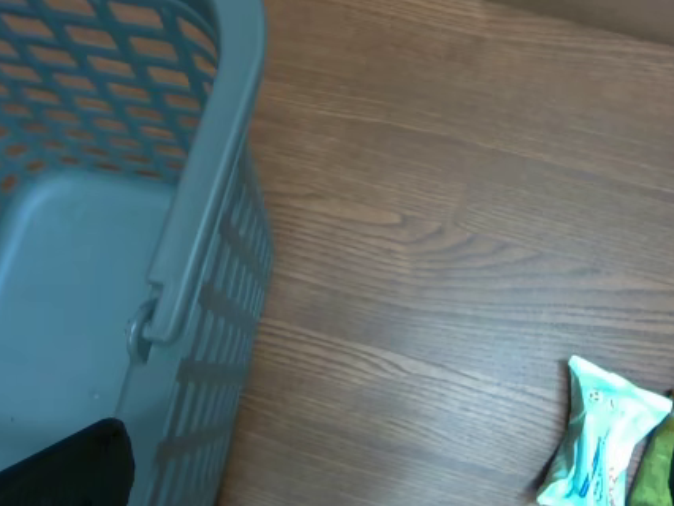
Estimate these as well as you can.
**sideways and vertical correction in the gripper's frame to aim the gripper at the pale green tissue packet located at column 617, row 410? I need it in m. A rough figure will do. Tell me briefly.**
Go 0.18 meters right and 0.21 meters down.

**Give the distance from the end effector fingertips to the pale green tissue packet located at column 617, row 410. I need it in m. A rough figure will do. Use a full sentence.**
From the end effector fingertips to the pale green tissue packet it is 0.37 meters.

